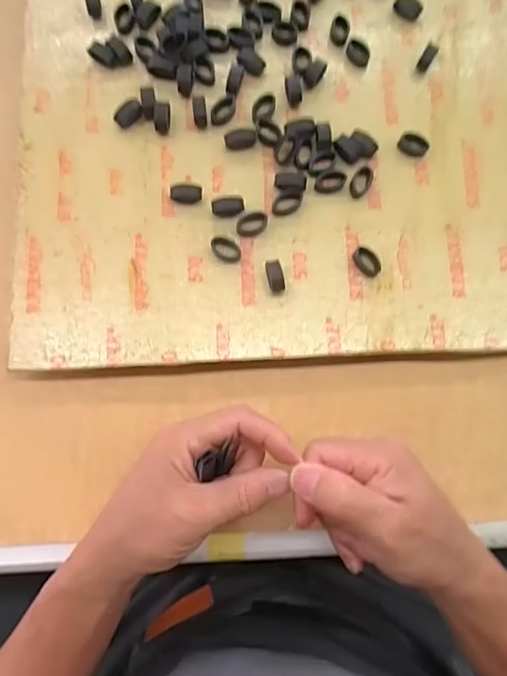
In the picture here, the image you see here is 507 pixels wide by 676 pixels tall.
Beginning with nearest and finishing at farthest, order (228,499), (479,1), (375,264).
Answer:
1. (228,499)
2. (375,264)
3. (479,1)

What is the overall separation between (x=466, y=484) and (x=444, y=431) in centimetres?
3.8

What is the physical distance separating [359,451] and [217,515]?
85mm

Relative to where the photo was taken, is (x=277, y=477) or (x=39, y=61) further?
(x=39, y=61)

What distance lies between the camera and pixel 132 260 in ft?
1.100

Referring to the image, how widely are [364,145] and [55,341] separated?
0.252 metres

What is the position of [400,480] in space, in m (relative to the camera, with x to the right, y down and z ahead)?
(0.079, 0.077, 0.264)

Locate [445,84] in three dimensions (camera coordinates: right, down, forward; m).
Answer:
(0.144, -0.190, 0.367)

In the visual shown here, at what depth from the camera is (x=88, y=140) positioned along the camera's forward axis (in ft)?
1.152

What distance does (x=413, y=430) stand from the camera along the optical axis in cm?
34.0

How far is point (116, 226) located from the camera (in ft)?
1.110

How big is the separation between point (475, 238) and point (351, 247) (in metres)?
0.091

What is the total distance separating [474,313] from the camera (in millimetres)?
339

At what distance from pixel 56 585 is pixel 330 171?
312 mm

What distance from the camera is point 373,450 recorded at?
0.891 feet

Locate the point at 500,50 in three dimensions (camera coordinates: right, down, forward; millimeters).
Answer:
(189, -220, 374)

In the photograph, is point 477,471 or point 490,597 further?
point 477,471

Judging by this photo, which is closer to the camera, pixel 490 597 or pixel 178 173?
pixel 490 597

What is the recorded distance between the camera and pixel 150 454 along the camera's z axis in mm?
269

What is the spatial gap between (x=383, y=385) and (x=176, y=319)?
0.493 feet

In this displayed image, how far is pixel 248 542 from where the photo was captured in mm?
322

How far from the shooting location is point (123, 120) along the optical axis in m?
0.344

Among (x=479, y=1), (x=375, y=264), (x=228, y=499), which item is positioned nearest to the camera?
(x=228, y=499)
